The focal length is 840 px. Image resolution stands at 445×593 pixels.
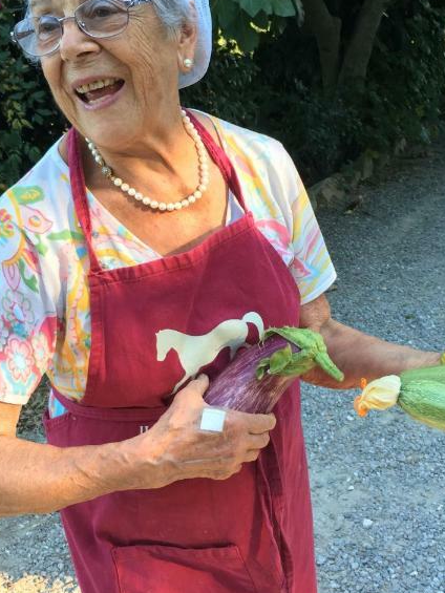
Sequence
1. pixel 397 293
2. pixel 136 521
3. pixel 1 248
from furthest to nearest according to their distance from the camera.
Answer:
pixel 397 293, pixel 136 521, pixel 1 248

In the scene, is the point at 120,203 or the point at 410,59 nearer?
the point at 120,203

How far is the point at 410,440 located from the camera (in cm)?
465

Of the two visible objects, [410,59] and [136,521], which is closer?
[136,521]

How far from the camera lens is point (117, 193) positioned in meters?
1.65

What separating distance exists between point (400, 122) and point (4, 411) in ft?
28.8

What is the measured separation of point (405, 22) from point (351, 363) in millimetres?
8747

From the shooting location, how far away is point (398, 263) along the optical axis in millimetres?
7206

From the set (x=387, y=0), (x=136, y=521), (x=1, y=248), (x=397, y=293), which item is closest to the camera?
(x=1, y=248)

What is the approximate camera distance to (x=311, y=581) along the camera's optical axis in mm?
2177

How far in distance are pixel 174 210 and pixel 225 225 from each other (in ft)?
0.39

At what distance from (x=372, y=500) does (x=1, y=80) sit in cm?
313

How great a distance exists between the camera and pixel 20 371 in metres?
1.50

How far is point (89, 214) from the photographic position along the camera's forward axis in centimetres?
158

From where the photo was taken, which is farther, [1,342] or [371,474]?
[371,474]

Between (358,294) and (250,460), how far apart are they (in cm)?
510

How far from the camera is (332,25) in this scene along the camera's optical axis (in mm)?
9011

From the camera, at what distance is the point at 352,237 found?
7.91 meters

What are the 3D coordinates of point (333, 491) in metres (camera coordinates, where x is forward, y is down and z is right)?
(4.28, 0.99, 0.56)

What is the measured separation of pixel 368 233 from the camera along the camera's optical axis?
26.4ft

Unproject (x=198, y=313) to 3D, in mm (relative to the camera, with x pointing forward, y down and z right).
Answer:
(1635, 32, -46)

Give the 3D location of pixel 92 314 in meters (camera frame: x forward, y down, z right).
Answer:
(1.54, 0.03, -0.24)

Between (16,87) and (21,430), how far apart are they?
2028 millimetres
